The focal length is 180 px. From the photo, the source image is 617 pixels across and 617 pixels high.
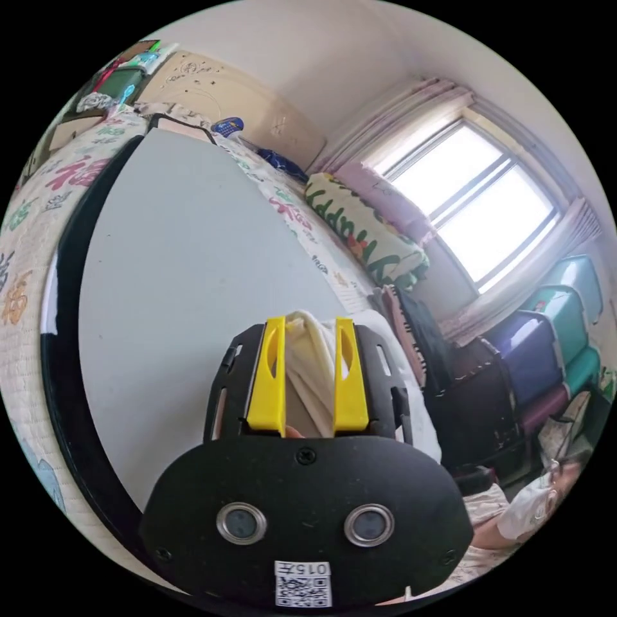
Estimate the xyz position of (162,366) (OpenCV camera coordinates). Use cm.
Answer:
(-13.8, 4.6, 12.8)

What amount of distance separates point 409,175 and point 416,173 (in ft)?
0.33

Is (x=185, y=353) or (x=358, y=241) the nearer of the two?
(x=185, y=353)

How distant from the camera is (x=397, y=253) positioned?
40.02 inches

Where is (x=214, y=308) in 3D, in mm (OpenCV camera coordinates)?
(-126, -10, 213)

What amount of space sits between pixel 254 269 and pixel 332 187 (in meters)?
1.35

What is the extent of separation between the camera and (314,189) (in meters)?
1.30

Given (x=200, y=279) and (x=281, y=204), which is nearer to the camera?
(x=200, y=279)

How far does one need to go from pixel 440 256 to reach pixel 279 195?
5.057 feet

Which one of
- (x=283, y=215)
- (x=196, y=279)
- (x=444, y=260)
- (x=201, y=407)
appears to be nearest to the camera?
(x=201, y=407)

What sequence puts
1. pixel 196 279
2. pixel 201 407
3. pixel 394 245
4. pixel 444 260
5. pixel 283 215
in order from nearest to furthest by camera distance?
pixel 201 407, pixel 196 279, pixel 283 215, pixel 394 245, pixel 444 260

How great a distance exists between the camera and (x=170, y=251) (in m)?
0.21

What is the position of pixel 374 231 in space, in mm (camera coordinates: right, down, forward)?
(411, -554, 1077)

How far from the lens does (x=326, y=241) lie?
894mm

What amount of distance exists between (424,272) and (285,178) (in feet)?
4.93

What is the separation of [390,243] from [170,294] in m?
1.17

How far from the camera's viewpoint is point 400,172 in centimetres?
172.5

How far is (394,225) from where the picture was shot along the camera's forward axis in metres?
1.11

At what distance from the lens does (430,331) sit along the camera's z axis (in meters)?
0.76

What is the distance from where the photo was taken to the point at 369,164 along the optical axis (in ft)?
4.97

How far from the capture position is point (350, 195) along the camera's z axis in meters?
1.21

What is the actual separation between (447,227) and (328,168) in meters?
1.60

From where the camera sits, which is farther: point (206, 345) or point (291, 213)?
point (291, 213)
